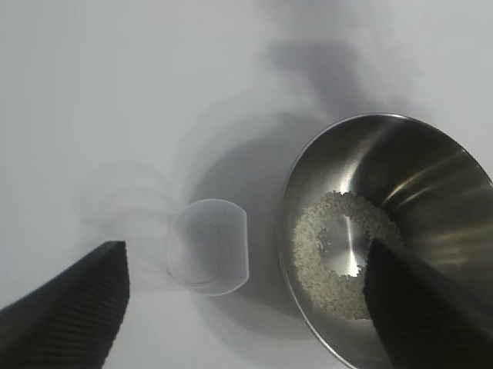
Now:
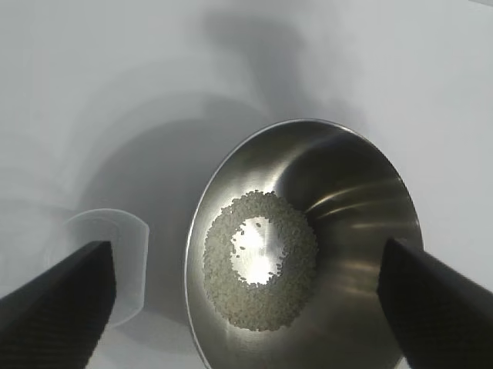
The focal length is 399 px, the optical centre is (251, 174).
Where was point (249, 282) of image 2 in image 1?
[339, 274]
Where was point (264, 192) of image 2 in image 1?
[342, 192]
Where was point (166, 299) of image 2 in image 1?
[266, 291]
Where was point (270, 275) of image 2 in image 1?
[359, 268]
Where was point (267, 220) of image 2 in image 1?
[348, 217]
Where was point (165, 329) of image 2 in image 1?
[269, 317]
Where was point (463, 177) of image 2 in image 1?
out of view
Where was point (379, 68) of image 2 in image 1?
[436, 70]
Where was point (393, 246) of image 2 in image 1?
on the gripper
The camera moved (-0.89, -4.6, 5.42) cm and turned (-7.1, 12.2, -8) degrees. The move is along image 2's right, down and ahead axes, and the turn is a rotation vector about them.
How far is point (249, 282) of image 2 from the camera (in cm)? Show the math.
Same point in image 1: (339, 274)
Lens distortion: small
With the camera's turn undone = (339, 274) rotated by (7.1, -12.2, 8) degrees = (241, 226)
Disparity in y = 226 - 282 = -56 px
Pixels from centre = 226 - 174 = 52 px
Depth = (focal length · move down - pixels from centre · move ahead) / disparity = (399 · (-4.6) - 52 · 5.42) / (-56) = (-1835.4 - 281.84) / (-56) = -2117.24 / (-56) = 37.8 cm
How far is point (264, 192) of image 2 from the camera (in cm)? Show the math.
Same point in image 1: (342, 192)
Lens distortion: small
With the camera's turn undone = (342, 192) rotated by (7.1, -12.2, 8) degrees = (256, 149)
Disparity in y = 149 - 192 = -43 px
Pixels from centre = 149 - 174 = -25 px
Depth = (focal length · move down - pixels from centre · move ahead) / disparity = (399 · (-4.6) - (-25) · 5.42) / (-43) = (-1835.4 - (-135.5)) / (-43) = -1699.9 / (-43) = 39.5 cm
